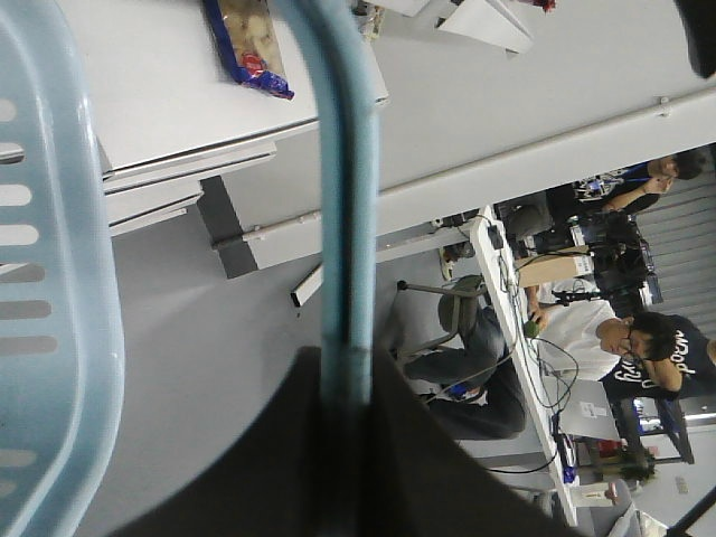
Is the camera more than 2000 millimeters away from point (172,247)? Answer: no
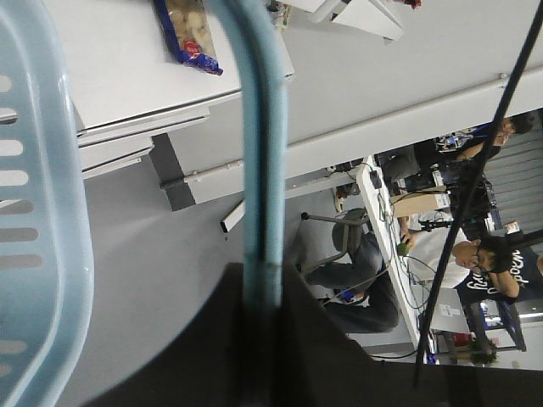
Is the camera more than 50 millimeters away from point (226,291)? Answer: yes
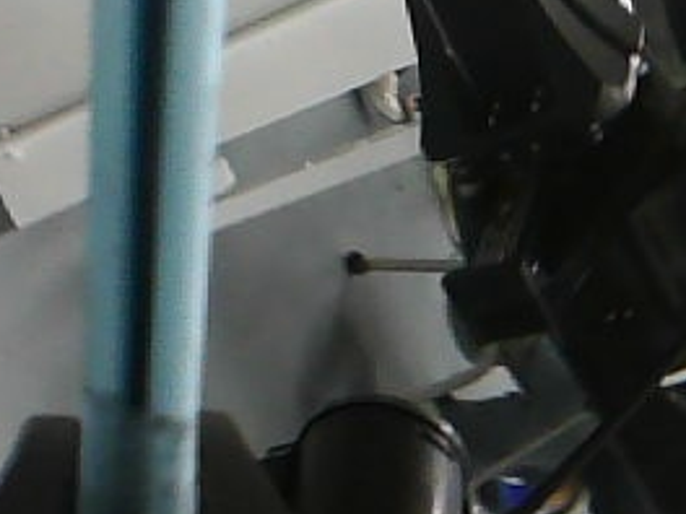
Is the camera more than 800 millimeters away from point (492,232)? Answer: no
